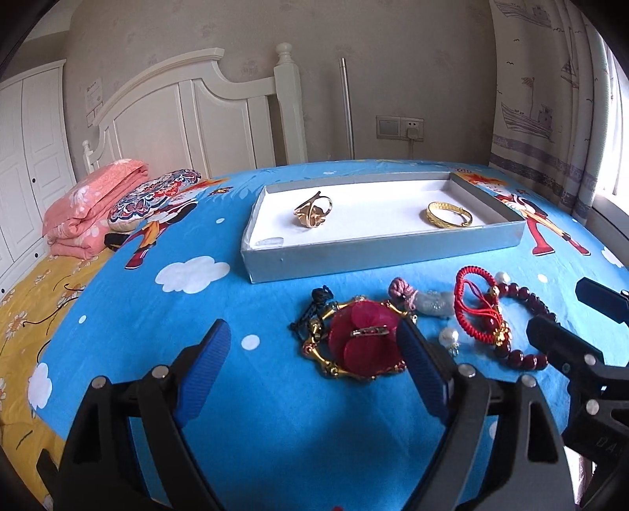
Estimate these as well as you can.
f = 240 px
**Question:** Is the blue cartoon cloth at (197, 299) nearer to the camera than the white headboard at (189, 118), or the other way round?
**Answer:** That would be the blue cartoon cloth.

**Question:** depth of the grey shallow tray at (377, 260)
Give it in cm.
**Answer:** About 19.5cm from the camera.

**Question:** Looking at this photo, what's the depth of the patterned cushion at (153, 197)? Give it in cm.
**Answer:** The depth is 58.8cm.

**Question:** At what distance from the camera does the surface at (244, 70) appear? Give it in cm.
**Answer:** The camera is 70.2cm from the surface at (244, 70).

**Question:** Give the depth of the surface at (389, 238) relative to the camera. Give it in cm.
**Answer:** The camera is 18.2cm from the surface at (389, 238).

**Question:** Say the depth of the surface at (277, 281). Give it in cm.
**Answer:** Roughly 20.1cm.

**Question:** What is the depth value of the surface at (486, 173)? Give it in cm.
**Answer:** Roughly 45.0cm from the viewpoint.

